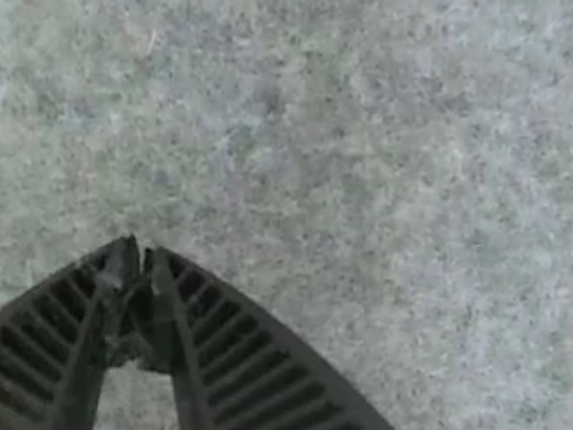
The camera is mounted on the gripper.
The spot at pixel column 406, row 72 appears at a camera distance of 17.0 cm.
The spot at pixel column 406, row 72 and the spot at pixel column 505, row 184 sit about 3.3 cm from each other.
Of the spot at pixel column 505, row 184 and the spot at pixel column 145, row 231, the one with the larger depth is the spot at pixel column 505, row 184.
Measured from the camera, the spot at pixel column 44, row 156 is 14.4 cm away.
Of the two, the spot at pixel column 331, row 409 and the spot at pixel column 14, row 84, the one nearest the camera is the spot at pixel column 331, row 409.
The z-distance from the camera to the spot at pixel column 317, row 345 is 16.2 cm.
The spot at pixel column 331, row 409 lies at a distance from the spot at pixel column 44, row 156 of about 7.7 cm.
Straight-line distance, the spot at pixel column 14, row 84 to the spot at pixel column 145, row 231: 3.7 cm.
